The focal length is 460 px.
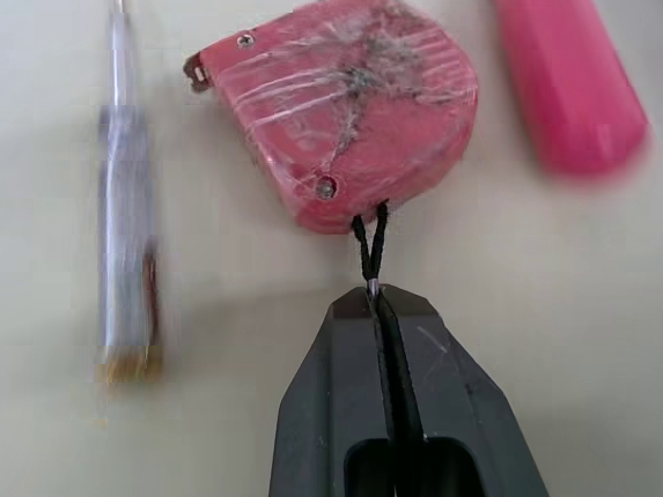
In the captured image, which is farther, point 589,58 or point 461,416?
point 589,58

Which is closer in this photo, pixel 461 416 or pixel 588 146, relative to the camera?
pixel 461 416

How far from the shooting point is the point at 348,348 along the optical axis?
7.1 cm

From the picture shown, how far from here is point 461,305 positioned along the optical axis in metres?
0.100

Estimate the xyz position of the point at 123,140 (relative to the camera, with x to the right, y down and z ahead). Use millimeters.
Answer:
(-54, -28, 119)

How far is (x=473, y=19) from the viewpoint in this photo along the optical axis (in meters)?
0.132

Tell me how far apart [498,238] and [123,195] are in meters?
0.091

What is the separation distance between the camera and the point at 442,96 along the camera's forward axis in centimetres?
10.0

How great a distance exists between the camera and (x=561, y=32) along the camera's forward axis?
110 mm

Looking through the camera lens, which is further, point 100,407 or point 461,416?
point 100,407

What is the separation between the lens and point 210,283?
10.5 centimetres

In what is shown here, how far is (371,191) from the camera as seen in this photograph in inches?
3.65

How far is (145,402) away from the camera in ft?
0.307

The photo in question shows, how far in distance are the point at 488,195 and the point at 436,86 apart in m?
0.029

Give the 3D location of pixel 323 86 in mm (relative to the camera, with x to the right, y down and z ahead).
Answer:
(-2, -37, 103)

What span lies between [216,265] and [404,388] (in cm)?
5.9

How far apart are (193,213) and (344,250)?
38 mm
